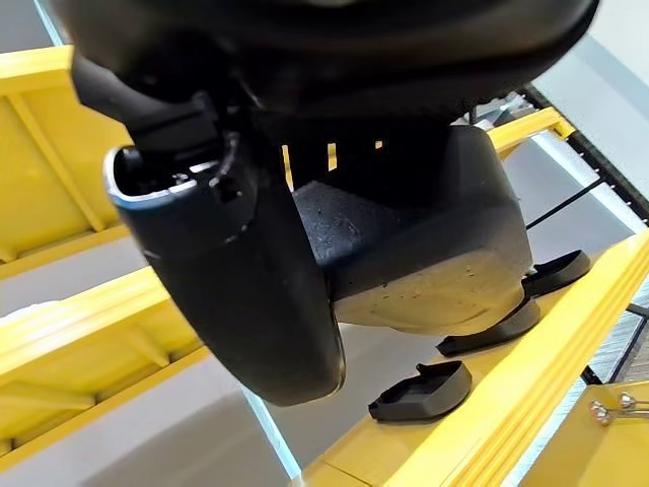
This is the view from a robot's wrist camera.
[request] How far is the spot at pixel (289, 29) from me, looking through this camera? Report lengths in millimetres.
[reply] The distance between the lens and the spot at pixel (289, 29) is 43 millimeters.
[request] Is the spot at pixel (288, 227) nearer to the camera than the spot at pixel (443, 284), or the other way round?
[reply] Comparing the spot at pixel (443, 284) and the spot at pixel (288, 227), the smaller distance from the camera belongs to the spot at pixel (288, 227).
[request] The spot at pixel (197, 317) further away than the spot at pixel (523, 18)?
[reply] yes
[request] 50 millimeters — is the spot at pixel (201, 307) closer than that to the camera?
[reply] no
